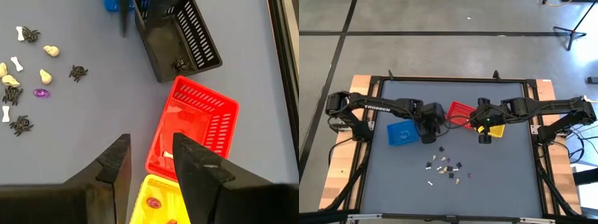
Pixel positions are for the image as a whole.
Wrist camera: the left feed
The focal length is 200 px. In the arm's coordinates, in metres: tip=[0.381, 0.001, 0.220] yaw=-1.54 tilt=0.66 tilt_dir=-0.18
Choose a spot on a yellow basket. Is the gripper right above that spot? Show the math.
Yellow basket: pixel (158, 199)
Going straight down, the gripper lands at: (115, 161)
Gap right in the picture ≈ 0.069 m
Gap up in the picture ≈ -0.057 m
Picture right, in the arm's axes = (cos(yaw), sin(yaw)) = (cos(-1.54), sin(-1.54)) = (0.031, -1.000)
Picture up, in the arm's axes = (-sin(yaw), cos(yaw)) = (1.000, 0.031)
Move = gap right × picture right + gap up × picture up = 0.069 × (0.031, -1.000) + (-0.057) × (1.000, 0.031) = (-0.055, -0.071) m
Target = tip + move = (0.381, 0.001) + (-0.055, -0.071) = (0.326, -0.070) m
Length of the move = √((-0.055)² + (-0.071)²) = 0.090 m
Lined up (within 0.02 m)? 0.090 ≥ 0.02, so no
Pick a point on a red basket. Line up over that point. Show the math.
Red basket: pixel (194, 124)
Going straight down, the gripper lands at: (115, 161)
Gap right in the picture ≈ 0.140 m
Gap up in the picture ≈ 0.066 m
Picture right, in the arm's axes = (cos(yaw), sin(yaw)) = (cos(-1.54), sin(-1.54)) = (0.031, -1.000)
Picture up, in the arm's axes = (-sin(yaw), cos(yaw)) = (1.000, 0.031)
Move = gap right × picture right + gap up × picture up = 0.140 × (0.031, -1.000) + 0.066 × (1.000, 0.031) = (0.070, -0.138) m
Target = tip + move = (0.381, 0.001) + (0.070, -0.138) = (0.451, -0.137) m
Length of the move = √(0.070² + (-0.138)²) = 0.155 m
Lined up already (within 0.02 m)? 0.155 ≥ 0.02, so no
